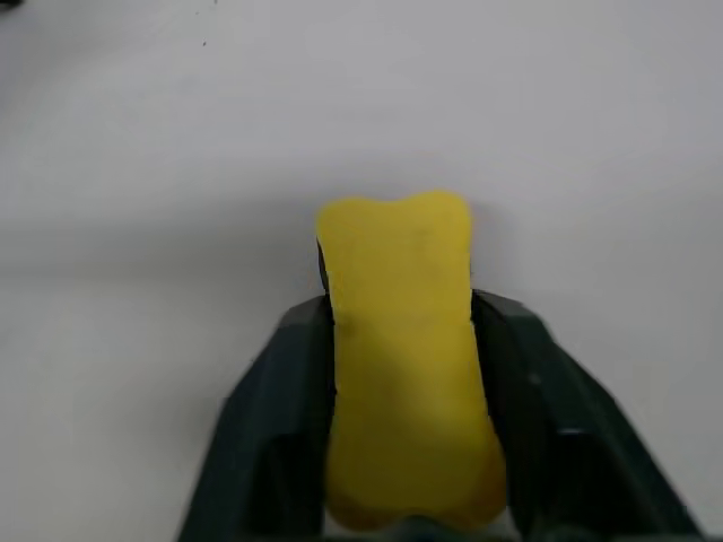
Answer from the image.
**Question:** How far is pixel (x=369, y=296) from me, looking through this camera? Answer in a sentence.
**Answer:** It's 89 millimeters away.

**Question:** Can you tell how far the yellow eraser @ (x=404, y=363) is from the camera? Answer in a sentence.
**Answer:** That's 83 millimeters.

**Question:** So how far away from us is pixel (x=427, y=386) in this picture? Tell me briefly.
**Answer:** 80 millimeters.

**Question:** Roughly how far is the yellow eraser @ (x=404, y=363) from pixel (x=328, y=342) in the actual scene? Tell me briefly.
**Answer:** Looks like 15 millimeters.

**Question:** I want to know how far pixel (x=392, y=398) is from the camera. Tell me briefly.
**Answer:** Somewhere near 80 millimeters.

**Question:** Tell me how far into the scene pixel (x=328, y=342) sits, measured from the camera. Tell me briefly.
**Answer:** Estimated at 85 millimeters.

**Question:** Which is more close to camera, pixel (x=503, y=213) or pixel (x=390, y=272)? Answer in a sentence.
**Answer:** Pretty sure it's pixel (x=390, y=272).

